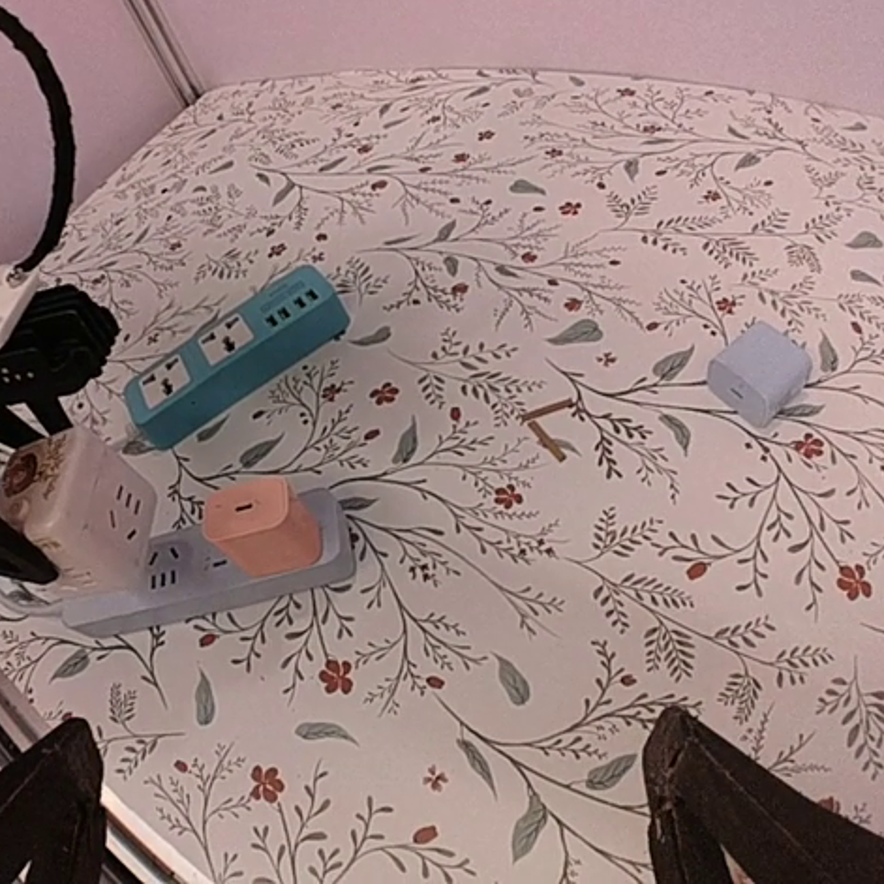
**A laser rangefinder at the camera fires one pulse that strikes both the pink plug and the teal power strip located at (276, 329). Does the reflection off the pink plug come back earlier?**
yes

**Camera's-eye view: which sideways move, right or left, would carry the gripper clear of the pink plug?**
right

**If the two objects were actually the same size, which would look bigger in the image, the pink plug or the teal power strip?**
the pink plug

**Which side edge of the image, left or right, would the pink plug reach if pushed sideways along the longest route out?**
right

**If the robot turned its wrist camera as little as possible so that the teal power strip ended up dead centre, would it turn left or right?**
left

